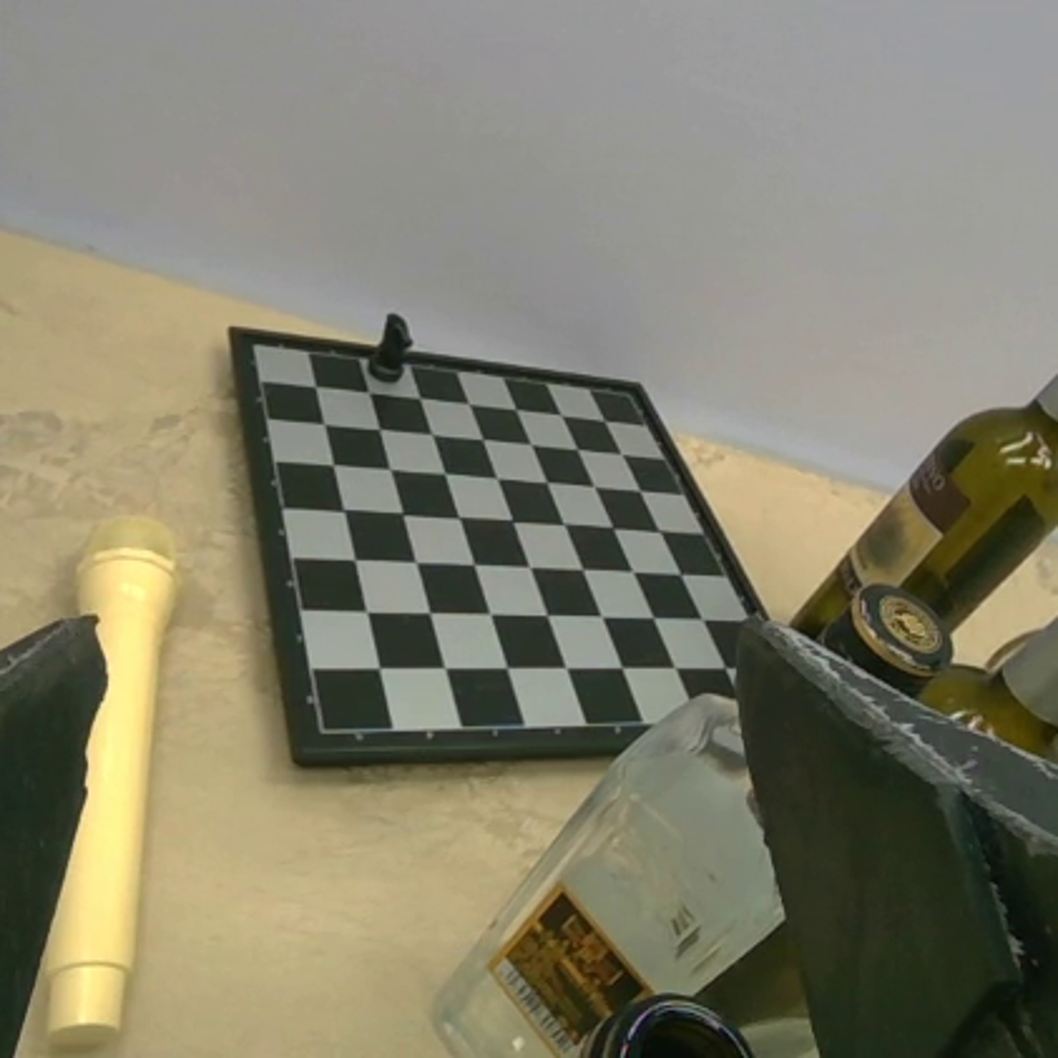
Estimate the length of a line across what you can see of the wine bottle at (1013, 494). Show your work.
Actual size ≈ 7.0 cm
Edges: (948, 435), (1051, 528)
Apparent size = √((1051 − 948)² + (528 − 435)²) = 139 px
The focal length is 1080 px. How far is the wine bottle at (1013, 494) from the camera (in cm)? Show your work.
Distance = focal length × actual size ÷ apparent size = 1080 × 7.0 ÷ 139 = 54.4 cm
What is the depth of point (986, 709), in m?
0.369
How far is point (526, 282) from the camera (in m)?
0.780
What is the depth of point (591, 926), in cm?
34.9
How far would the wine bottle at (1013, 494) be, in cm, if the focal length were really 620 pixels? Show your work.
Distance = focal length × actual size ÷ apparent size = 620 × 7.0 ÷ 139 = 31.2 cm
